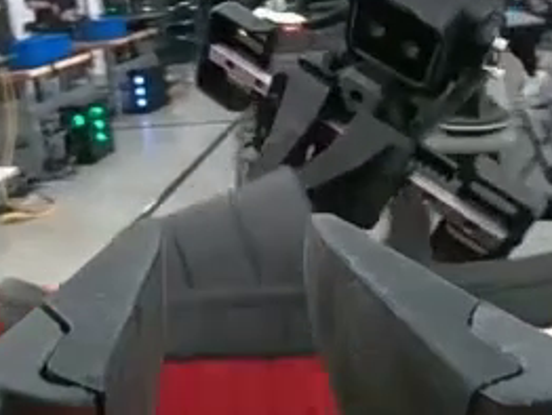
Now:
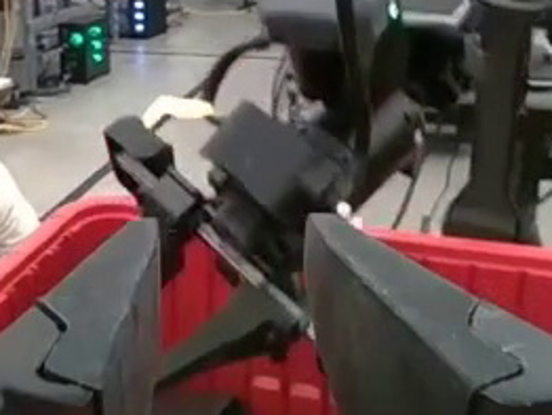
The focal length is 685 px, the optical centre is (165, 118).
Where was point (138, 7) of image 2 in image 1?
[138, 82]
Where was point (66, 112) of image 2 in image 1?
[74, 194]
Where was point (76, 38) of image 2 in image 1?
[78, 121]
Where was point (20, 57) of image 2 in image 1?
[23, 145]
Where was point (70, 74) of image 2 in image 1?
[76, 156]
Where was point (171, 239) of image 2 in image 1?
moved
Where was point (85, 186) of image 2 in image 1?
hidden
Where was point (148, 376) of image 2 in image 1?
on the gripper
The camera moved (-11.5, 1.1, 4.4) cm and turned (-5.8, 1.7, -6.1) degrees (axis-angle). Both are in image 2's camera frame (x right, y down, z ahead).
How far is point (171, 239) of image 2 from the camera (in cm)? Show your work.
In image 1: it moved, so can't triangulate
Depth ≈ 34.6 cm
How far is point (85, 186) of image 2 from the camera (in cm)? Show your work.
In image 1: hidden, so can't triangulate
Depth ≈ 334.9 cm
